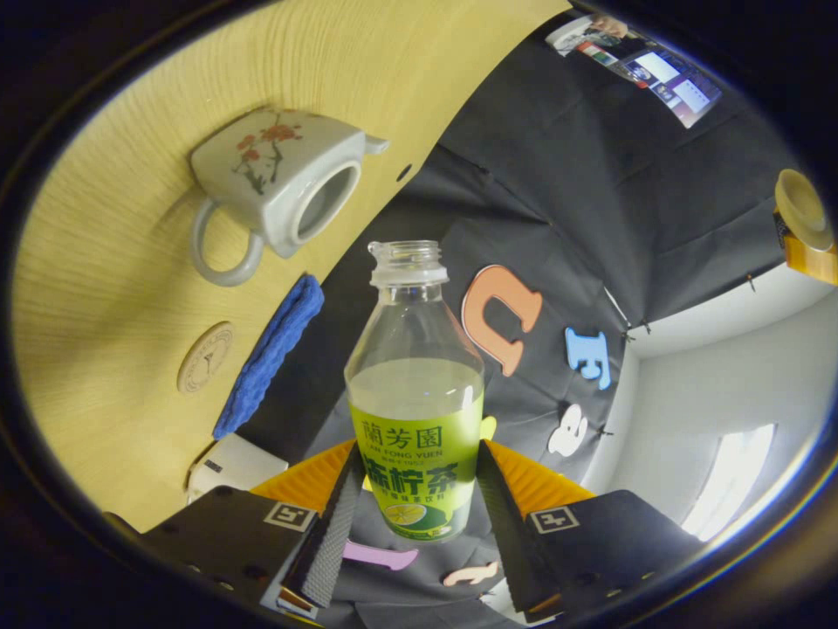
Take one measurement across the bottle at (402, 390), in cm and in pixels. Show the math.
Actual span ≈ 5.6 cm
Opposite edges: (347, 390), (483, 390)
Span in pixels = 483 − 347 = 136 px
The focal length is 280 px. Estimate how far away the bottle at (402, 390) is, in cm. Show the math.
Depth = focal length × actual span ÷ span in pixels = 280 × 5.6 ÷ 136 = 11.5 cm
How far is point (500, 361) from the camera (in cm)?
84.5
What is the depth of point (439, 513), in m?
0.112
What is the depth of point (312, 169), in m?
0.085
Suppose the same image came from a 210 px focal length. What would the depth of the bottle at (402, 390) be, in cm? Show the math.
Depth = focal length × actual span ÷ span in pixels = 210 × 5.6 ÷ 136 = 8.6 cm
